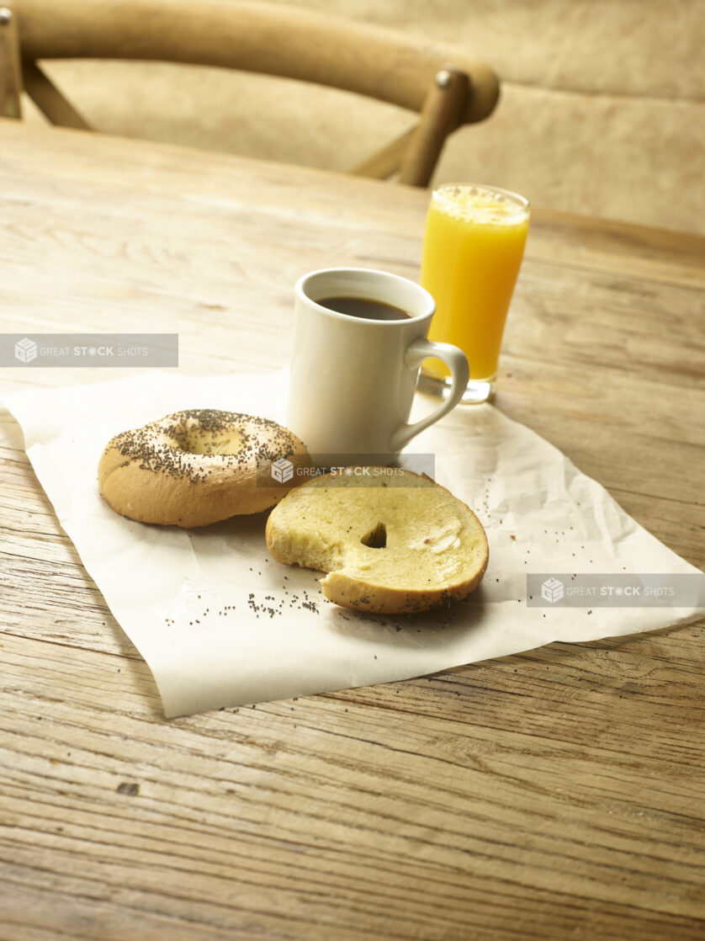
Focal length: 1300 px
Between the drinking glass at (472, 276) and the white ceramic mug at (362, 366), the greater distance from the camera belongs to the drinking glass.
A ruler laid along the drinking glass at (472, 276) would read about 13.2 centimeters.
A gripper closing on the mug handle at (456, 387) needs an opening of about 3.5 centimeters.
Measured across, the drinking glass at (472, 276) comes to 5.7 centimeters.
